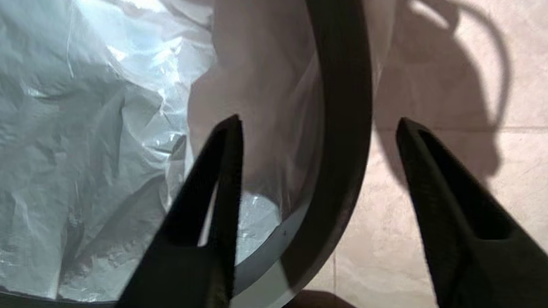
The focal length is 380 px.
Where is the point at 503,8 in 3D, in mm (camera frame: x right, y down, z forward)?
(205, -131, 323)

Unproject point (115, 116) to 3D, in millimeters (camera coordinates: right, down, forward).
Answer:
(-90, -22, 218)

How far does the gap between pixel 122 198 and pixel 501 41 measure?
347 mm

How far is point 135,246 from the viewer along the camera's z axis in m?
0.208

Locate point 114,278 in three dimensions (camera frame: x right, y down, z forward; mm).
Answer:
(-84, 65, 204)

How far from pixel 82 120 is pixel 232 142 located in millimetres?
142

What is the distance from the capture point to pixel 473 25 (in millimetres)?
335

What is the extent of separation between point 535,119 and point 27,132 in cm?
44.1

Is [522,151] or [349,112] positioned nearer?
[349,112]

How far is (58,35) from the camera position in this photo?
0.206 metres

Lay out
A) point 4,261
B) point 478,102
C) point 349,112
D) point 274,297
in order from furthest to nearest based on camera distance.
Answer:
point 478,102, point 4,261, point 274,297, point 349,112

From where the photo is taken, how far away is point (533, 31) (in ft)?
1.082

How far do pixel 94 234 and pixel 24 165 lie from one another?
0.180ft

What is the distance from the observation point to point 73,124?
218mm

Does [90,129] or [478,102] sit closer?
[90,129]

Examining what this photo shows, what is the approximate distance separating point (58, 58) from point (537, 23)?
381 millimetres

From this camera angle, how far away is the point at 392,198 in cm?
46.4

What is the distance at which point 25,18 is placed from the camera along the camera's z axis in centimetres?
20.1

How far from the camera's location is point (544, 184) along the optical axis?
0.419 metres

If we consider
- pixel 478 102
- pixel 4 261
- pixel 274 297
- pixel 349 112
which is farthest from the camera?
pixel 478 102

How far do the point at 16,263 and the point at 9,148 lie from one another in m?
0.062

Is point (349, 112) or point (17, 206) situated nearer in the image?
point (349, 112)

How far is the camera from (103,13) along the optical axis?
0.663ft
